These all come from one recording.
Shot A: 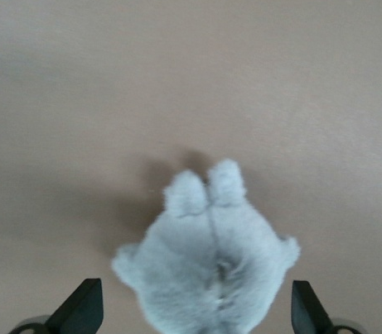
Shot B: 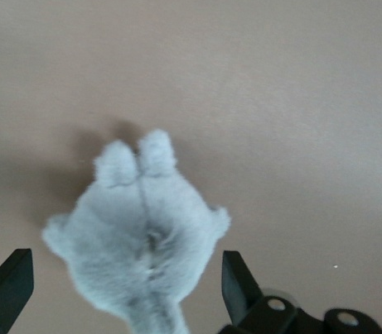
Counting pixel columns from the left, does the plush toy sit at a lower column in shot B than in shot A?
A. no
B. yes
B
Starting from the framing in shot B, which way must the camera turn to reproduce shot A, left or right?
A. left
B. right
A
